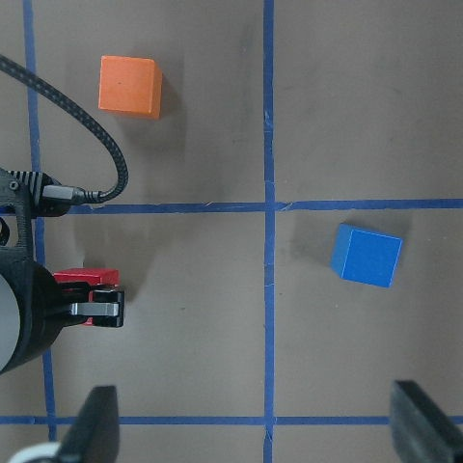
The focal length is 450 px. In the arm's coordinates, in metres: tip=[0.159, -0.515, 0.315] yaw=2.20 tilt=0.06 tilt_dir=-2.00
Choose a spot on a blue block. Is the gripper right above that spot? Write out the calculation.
Blue block: pixel (365, 258)
Where the gripper would land: (239, 267)
Gap right in the picture ≈ 0.119 m
Gap up in the picture ≈ 0.015 m
Picture right, in the arm's axes = (cos(yaw), sin(yaw)) = (cos(2.20), sin(2.20)) = (-0.589, 0.808)
Picture up, in the arm's axes = (-sin(yaw), cos(yaw)) = (-0.808, -0.589)
Move = gap right × picture right + gap up × picture up = 0.119 × (-0.589, 0.808) + 0.015 × (-0.808, -0.589) = (-0.082, 0.087) m
Goal = tip + move = (0.159, -0.515) + (-0.082, 0.087) = (0.077, -0.428) m
Distance to move = √((-0.082)² + 0.087²) = 0.120 m
Lined up (within 0.02 m)? 0.120 ≥ 0.02, so no
